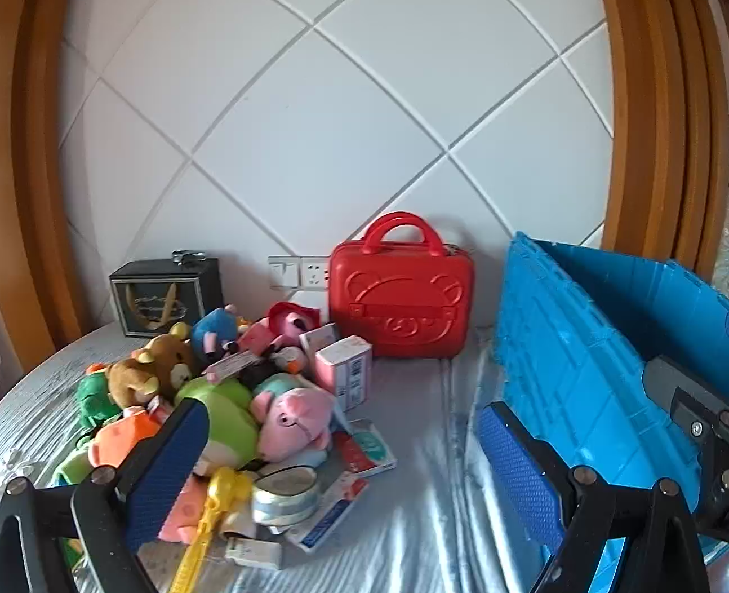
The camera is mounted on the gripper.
[request] Please tell me the depth of the blue crate seen at (x=585, y=375) as seen from the camera. (Unit: millimetres) Use a full sentence.
[reply] As far as I can tell, the blue crate seen at (x=585, y=375) is 271 mm from the camera.
[request] Depth reading at the dark box seen at (x=167, y=293)? (Unit: millimetres) Use a full sentence.
[reply] The dark box seen at (x=167, y=293) lies at roughly 716 mm from the camera.
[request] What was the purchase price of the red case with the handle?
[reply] The photo cannot show that.
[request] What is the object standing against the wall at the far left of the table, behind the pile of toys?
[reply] It is a black box with a lighter decorative panel on its front.
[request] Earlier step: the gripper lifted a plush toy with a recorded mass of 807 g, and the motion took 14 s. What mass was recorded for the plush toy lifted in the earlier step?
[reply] 807 g.
[request] Distance of the red carry case seen at (x=401, y=301) from the lens? (Unit: millimetres) Use a full sentence.
[reply] The camera sees the red carry case seen at (x=401, y=301) at a depth of 675 mm.
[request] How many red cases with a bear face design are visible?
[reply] There is one red case with a bear face design.
[request] What depth does the camera see the point at (x=316, y=486) at? (Unit: millimetres) Use a full sentence.
[reply] The depth at the point at (x=316, y=486) is 368 mm.
